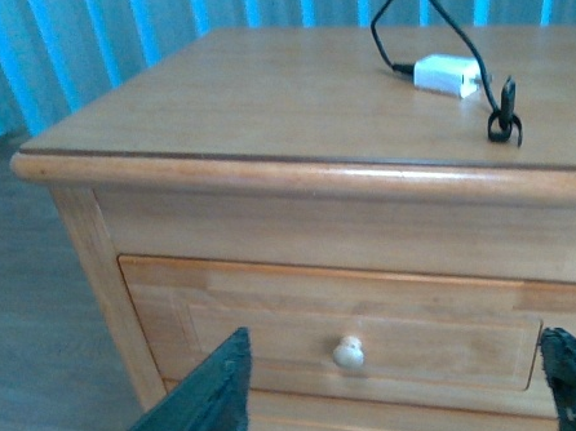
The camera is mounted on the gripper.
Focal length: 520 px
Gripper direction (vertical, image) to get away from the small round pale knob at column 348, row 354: up.
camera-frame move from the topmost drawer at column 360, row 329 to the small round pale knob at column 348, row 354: 1.0 centimeters to the left, 1.8 centimeters down and 0.8 centimeters back
